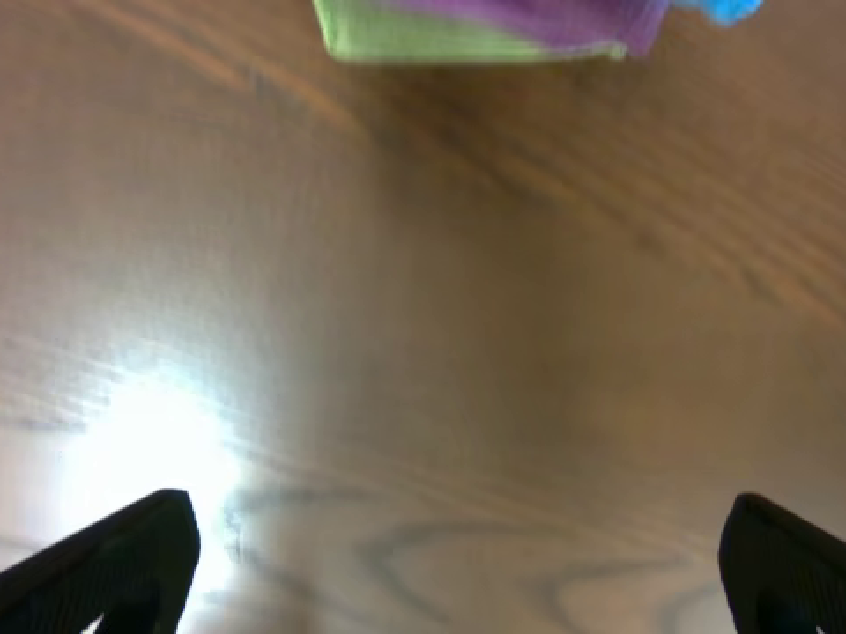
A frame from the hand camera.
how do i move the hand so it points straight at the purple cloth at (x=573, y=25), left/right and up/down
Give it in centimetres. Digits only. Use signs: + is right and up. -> (5.0, 7.7)
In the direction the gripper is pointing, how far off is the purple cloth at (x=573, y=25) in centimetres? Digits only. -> 19.6
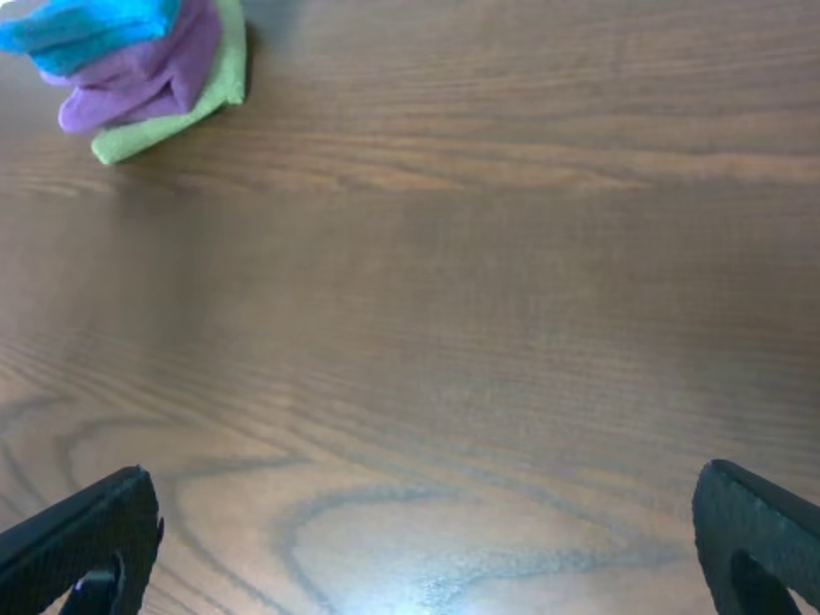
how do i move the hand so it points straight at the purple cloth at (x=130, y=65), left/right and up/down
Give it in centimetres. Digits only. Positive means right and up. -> (-21.9, 6.3)
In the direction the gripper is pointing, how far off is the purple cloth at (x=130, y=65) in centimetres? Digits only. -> 38.2
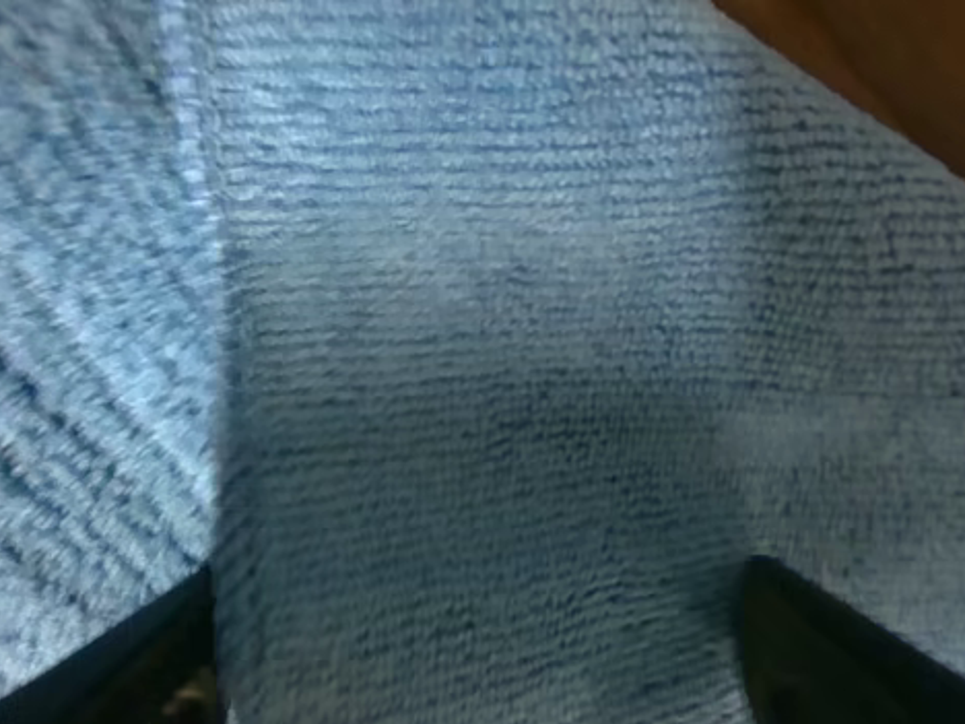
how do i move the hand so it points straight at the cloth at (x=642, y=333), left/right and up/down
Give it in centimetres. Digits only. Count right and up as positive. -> (2.2, 3.9)
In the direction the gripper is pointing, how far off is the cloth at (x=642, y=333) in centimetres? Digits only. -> 0.9
